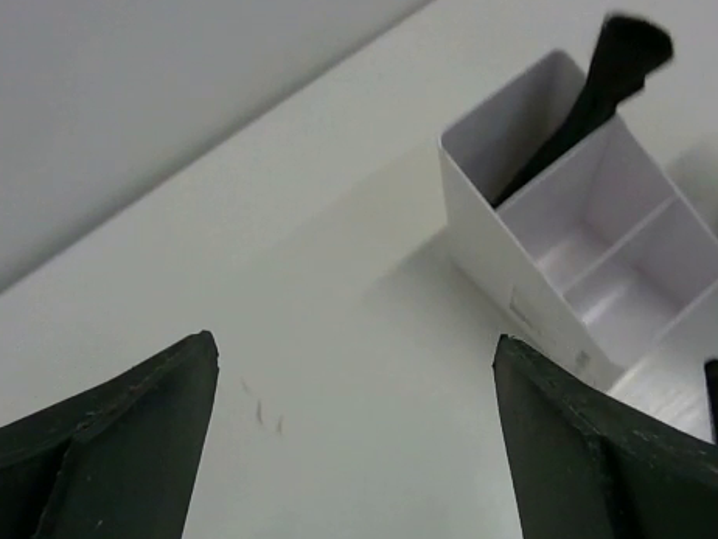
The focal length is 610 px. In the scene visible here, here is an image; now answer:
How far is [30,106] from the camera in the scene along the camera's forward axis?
408 millimetres

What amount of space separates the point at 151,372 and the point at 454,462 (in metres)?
0.29

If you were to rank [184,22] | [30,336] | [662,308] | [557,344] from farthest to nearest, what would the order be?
[30,336]
[184,22]
[662,308]
[557,344]

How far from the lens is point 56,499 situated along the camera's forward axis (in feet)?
0.26

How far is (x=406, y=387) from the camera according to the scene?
1.318ft

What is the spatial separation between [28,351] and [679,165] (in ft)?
1.66

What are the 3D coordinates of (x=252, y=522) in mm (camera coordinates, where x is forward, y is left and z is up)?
(380, 66, -158)

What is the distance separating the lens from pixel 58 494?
0.08 metres

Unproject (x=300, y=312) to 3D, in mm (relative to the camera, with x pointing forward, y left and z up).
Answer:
(439, 41, -31)

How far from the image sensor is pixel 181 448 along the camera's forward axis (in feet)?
0.41

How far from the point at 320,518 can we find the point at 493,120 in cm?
26.0

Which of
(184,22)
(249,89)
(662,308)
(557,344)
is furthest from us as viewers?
(249,89)

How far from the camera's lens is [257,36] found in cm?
47.7

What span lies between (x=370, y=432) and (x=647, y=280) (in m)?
0.21

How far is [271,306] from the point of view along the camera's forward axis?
17.55 inches

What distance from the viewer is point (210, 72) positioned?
474 mm

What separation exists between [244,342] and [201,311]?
4.4 centimetres

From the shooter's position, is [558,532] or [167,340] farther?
[167,340]

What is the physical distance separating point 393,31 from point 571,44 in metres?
0.16

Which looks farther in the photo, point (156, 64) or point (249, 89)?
point (249, 89)

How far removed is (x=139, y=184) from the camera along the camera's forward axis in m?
0.51

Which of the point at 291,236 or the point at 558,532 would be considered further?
the point at 291,236

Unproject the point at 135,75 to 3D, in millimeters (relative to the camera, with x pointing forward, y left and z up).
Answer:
(438, 158, 138)
